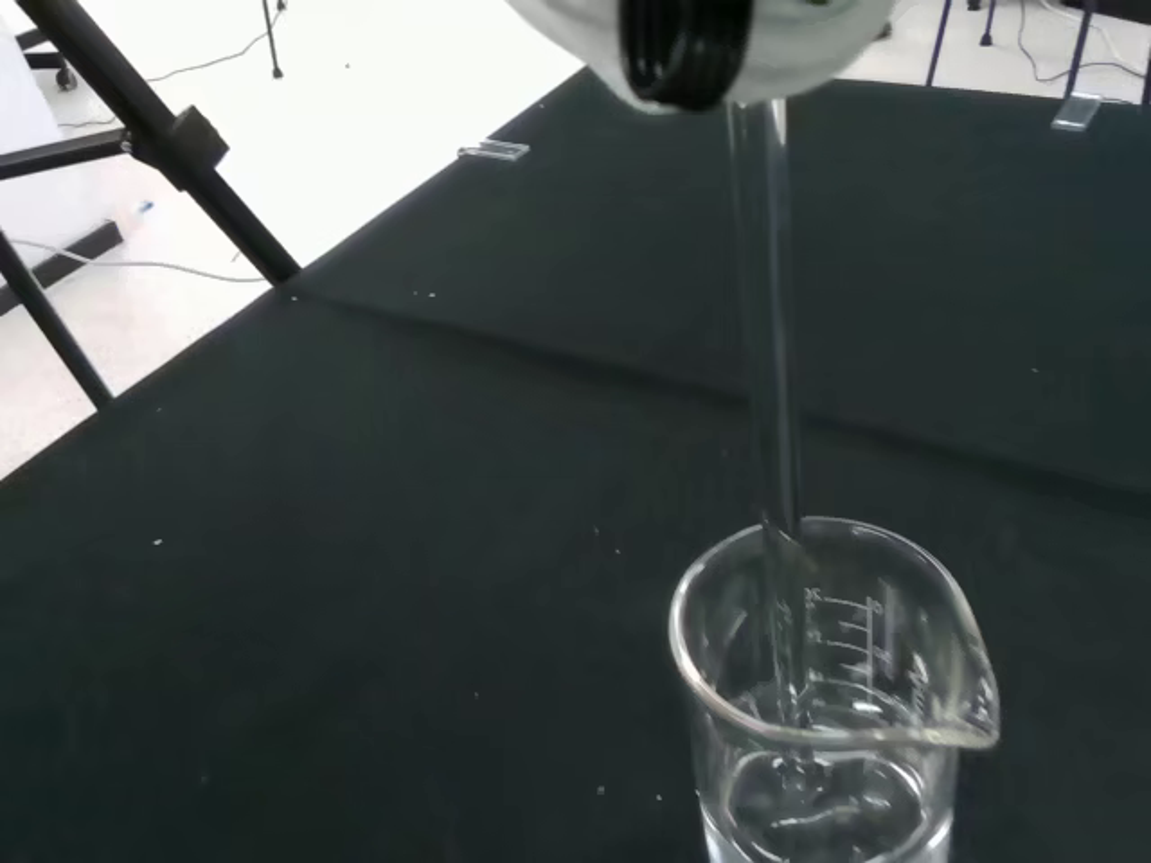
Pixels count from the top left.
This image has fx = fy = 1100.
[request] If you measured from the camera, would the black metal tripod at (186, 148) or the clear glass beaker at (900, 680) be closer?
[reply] the clear glass beaker
